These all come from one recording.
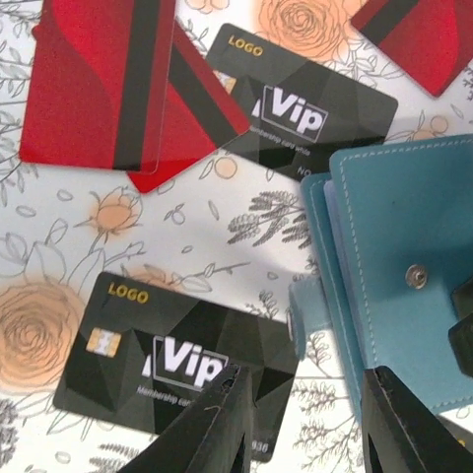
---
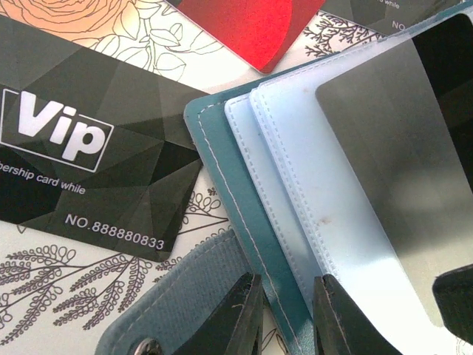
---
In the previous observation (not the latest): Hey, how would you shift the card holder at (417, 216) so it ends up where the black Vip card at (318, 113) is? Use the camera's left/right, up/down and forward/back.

left by 0.037 m, then up by 0.046 m, then forward by 0.023 m

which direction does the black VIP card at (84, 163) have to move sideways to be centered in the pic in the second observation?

right

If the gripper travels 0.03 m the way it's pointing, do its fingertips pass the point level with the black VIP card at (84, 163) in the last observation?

yes

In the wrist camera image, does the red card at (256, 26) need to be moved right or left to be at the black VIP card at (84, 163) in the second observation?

left

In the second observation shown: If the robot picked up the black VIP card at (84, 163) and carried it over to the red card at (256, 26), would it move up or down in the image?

up

